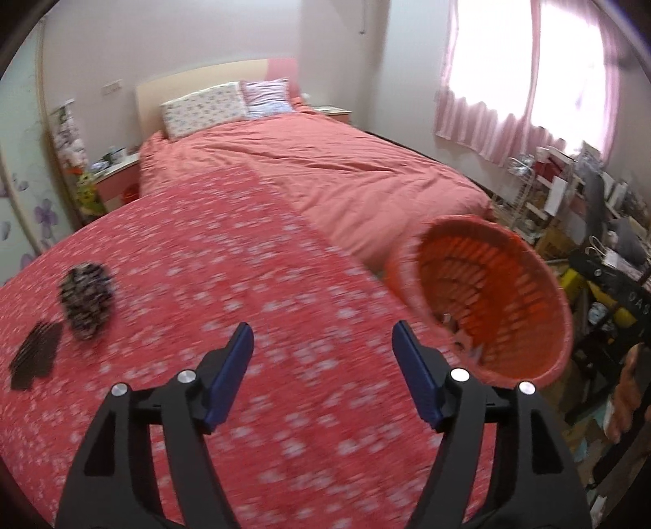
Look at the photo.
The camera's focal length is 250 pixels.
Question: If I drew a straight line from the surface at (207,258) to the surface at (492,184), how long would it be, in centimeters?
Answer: 250.5 centimeters

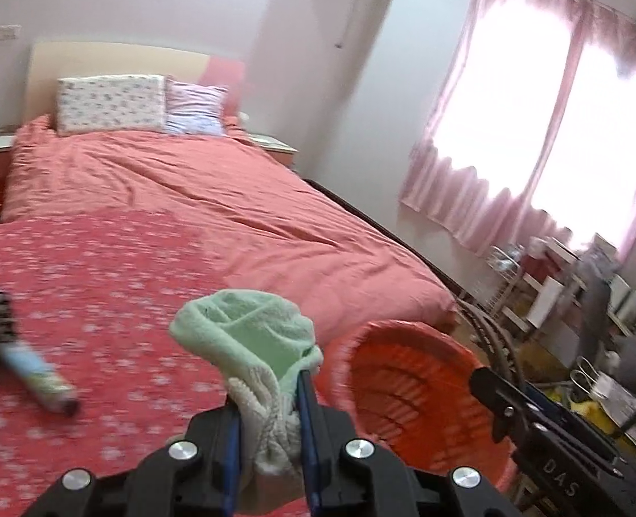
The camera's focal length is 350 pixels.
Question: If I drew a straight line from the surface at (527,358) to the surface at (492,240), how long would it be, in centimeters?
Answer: 84.7 centimeters

